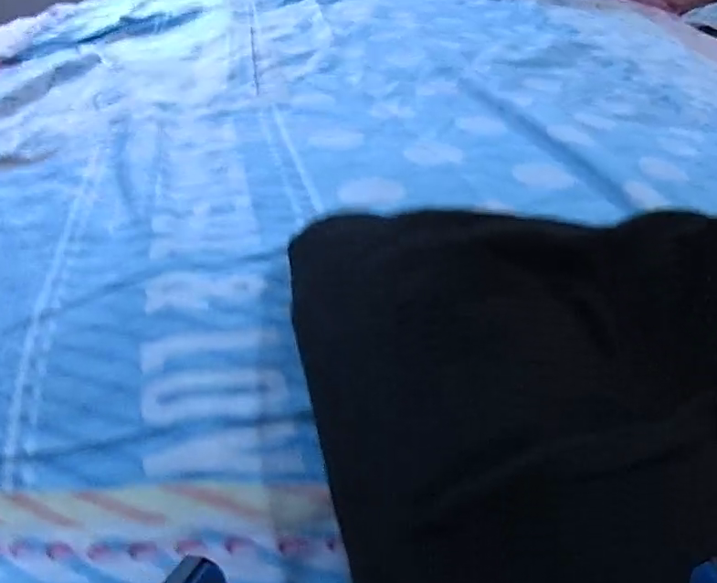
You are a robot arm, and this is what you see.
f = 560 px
Q: At what distance from the camera does point [103, 138] appear, in cm? A rough figure will do.
A: I'd estimate 34 cm.
Q: At what distance from the camera does point [569, 243] appear, in cm? A rough figure will do.
A: I'd estimate 16 cm.
Q: At what distance from the camera does point [340, 497] appear, in cm? A rough figure will do.
A: I'd estimate 13 cm.
